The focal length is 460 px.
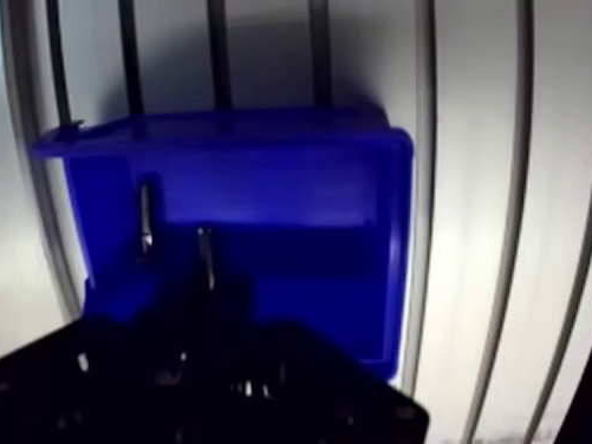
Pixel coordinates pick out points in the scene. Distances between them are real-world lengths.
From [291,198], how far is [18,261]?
193 mm

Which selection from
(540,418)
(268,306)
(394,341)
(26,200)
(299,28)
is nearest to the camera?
(394,341)

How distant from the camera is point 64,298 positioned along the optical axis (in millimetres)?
276

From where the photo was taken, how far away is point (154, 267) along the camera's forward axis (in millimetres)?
248

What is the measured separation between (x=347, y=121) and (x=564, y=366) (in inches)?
8.70

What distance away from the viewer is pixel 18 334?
11.62 inches

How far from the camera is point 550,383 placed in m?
0.26

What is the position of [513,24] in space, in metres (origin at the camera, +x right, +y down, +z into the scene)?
(0.104, -0.095, 0.183)

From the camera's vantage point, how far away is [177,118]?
201mm

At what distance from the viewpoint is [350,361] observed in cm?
11.1

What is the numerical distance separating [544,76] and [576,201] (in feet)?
0.23

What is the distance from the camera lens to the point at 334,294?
223mm

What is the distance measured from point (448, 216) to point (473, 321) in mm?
69

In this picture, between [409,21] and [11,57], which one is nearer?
[409,21]

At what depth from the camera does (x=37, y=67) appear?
0.740ft

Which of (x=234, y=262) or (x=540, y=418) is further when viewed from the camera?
(x=540, y=418)

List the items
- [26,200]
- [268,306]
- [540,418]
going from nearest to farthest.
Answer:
1. [268,306]
2. [26,200]
3. [540,418]

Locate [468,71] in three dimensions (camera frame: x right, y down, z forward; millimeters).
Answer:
(82, -72, 196)

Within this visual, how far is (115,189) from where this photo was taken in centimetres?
23.0

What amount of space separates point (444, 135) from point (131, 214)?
0.561 feet

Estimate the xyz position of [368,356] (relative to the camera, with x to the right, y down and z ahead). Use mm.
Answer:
(30, 56, 183)

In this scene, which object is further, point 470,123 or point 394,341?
point 470,123

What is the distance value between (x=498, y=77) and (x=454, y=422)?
0.23m
